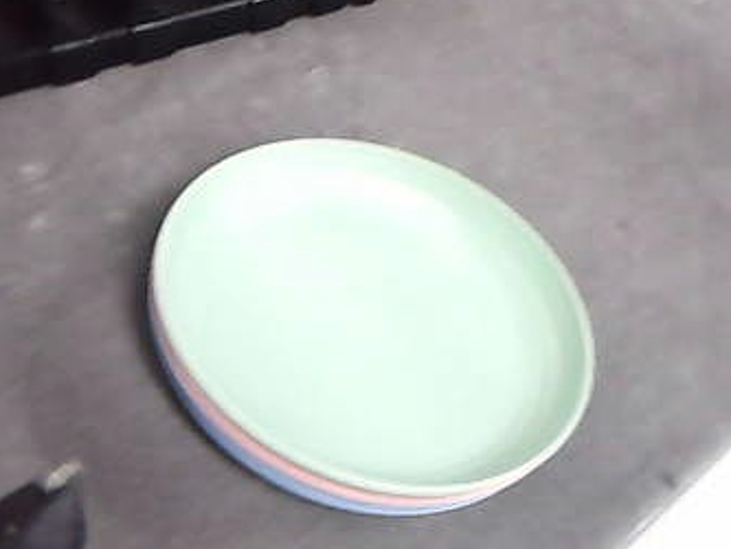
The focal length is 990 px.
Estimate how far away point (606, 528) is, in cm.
46.2
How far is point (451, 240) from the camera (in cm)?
52.2
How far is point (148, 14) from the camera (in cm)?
52.5
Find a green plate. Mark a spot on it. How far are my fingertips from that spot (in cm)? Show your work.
Where the fingertips would meet: pixel (441, 491), depth ≈ 12.3 cm
Green plate: pixel (369, 315), depth ≈ 48.1 cm
Forward = object depth − fingertip depth = 48.1 − 12.3 = 35.8 cm
Right of the fingertips ≈ -3.2 cm
Down from the fingertips ≈ 0.1 cm
Straight-line distance = √(forward² + right² + down²) = √(35.8² + (-3.2)² + 0.1²) = 35.9 cm
